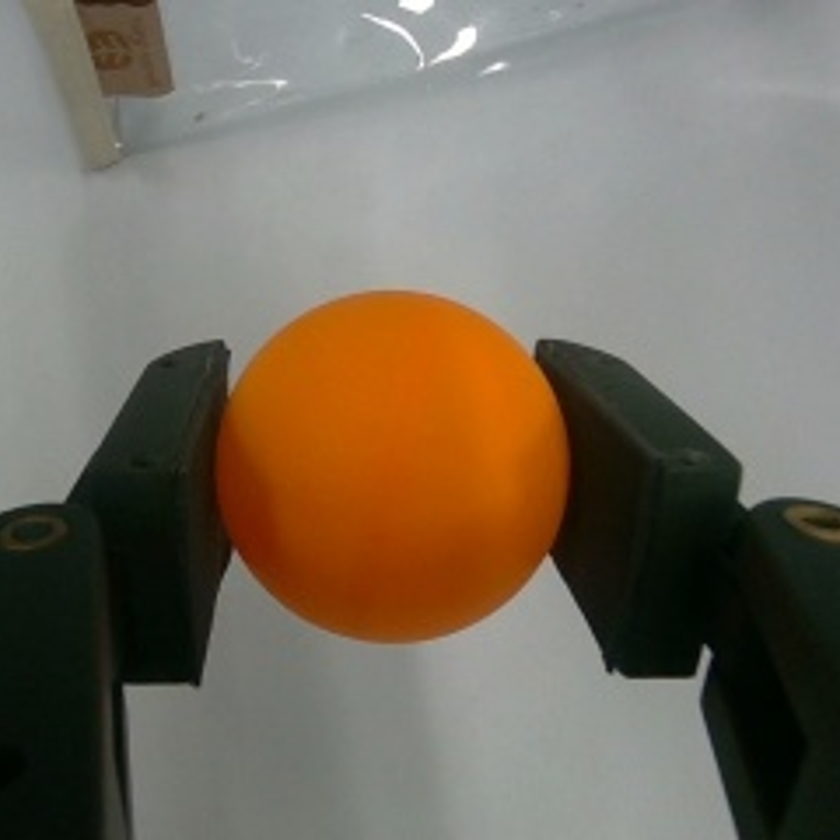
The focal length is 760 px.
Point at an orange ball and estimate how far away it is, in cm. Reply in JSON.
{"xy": [393, 463], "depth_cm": 8.3}
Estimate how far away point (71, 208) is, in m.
0.215
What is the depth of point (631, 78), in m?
0.210
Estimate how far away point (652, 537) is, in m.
0.077
